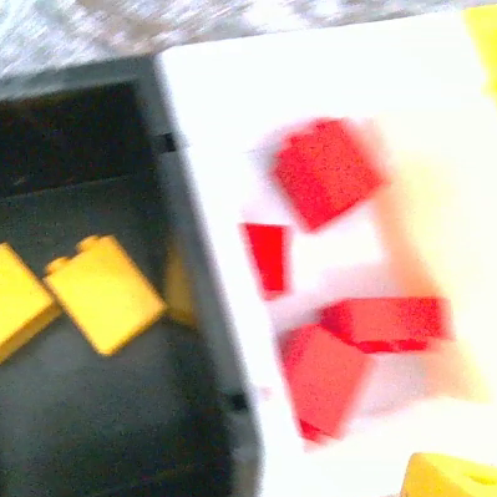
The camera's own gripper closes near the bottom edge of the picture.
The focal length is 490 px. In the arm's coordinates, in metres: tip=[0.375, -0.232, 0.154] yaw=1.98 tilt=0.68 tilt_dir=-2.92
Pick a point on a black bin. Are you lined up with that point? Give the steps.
Black bin: at (122, 457)
Where the gripper would land if lowered vertically: (149, 438)
Gap right in the image ≈ -0.012 m
Gap up in the image ≈ -0.008 m
Image right, in the arm's axes = (cos(yaw), sin(yaw)) = (cos(1.98), sin(1.98)) = (-0.398, 0.917)
Image up, in the arm's axes = (-sin(yaw), cos(yaw)) = (-0.917, -0.398)
Move = gap right * image right + gap up * image up = -0.012 * (-0.398, 0.917) + (-0.008) * (-0.917, -0.398) = (0.012, -0.008) m
New position = tip + move = (0.375, -0.232) + (0.012, -0.008) = (0.387, -0.240) m
Distance to move = sqrt(0.012^2 + (-0.008)^2) = 0.014 m
Lined up (within 0.02 m)? 0.014 < 0.02, so yes
